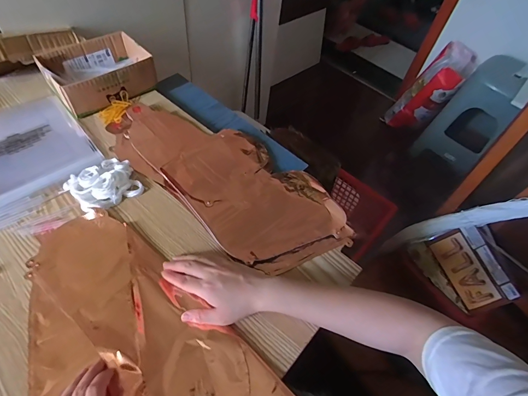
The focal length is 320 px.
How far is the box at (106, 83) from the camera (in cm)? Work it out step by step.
Edge pixels: (52, 90), (150, 53)
Real span ≈ 21.1 cm
Span in the image = sqrt((150 - 52)^2 + (90 - 53)^2) = 105 px
Distance = focal length * real span / span in the image = 320 * 21.1 / 105 = 64.3 cm
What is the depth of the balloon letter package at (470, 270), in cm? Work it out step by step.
Edge pixels: (441, 234), (477, 312)
Real span ≈ 20.7 cm
Span in the image = sqrt((477 - 441)^2 + (312 - 234)^2) = 86 px
Distance = focal length * real span / span in the image = 320 * 20.7 / 86 = 77.0 cm
